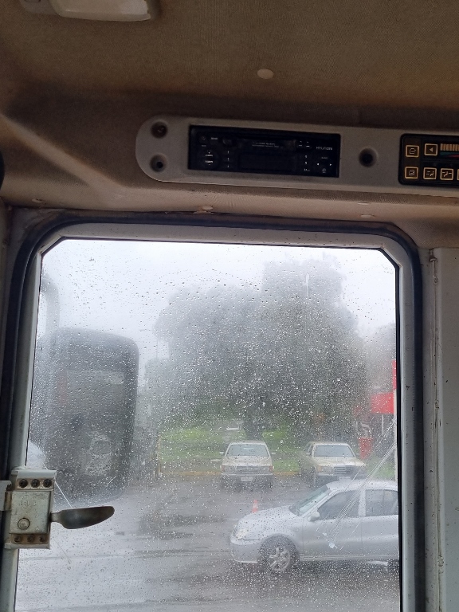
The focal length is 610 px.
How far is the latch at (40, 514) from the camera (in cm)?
73.6
